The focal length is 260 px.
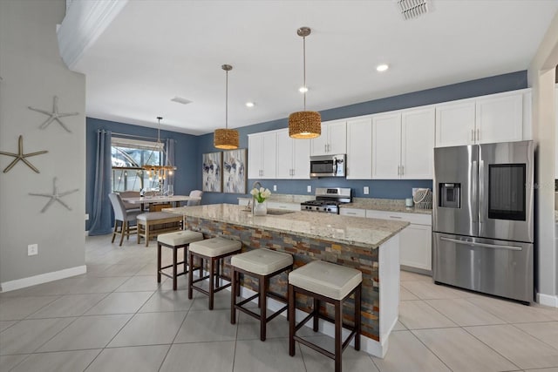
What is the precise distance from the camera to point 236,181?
6.38m

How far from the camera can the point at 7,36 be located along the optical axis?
2.83 m

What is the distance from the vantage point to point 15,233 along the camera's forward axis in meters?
2.88

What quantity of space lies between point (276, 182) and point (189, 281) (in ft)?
10.9

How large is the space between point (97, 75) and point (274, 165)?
3158 millimetres

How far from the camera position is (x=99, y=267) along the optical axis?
3.63m

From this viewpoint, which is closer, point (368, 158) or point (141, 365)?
point (141, 365)

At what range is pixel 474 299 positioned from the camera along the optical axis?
9.08ft

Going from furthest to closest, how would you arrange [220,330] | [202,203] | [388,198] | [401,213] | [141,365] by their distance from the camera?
[202,203] → [388,198] → [401,213] → [220,330] → [141,365]

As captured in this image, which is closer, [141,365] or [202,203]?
[141,365]

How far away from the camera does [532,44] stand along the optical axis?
2533 mm

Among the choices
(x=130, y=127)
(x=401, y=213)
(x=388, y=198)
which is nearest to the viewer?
(x=401, y=213)

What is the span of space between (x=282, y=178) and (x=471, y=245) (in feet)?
10.6

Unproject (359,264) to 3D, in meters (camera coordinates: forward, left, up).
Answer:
(1.95, -0.61, -0.60)

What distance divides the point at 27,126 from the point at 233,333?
325 centimetres

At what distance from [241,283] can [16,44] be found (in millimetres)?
3665

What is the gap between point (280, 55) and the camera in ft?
8.96

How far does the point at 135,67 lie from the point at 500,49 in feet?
13.1

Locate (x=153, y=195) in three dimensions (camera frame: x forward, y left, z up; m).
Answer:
(5.89, 2.87, -0.22)

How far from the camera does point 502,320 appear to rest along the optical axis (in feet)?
7.70

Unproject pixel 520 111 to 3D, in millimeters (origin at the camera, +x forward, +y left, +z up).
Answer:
(2889, -2719, 843)

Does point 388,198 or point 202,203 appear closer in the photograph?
point 388,198

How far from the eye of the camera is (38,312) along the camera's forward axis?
2398mm
